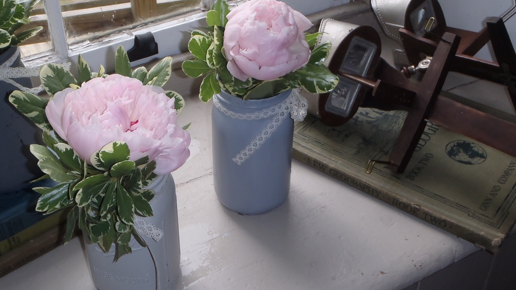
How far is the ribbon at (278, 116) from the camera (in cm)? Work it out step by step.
Opposite edges: (213, 103), (307, 103)
Actual span: about 9.5 cm
Span in the image = 307 - 213 = 94 px
Focal length: about 620 px
Distance from the camera = focal length * actual span / span in the image = 620 * 9.5 / 94 = 62.7 cm
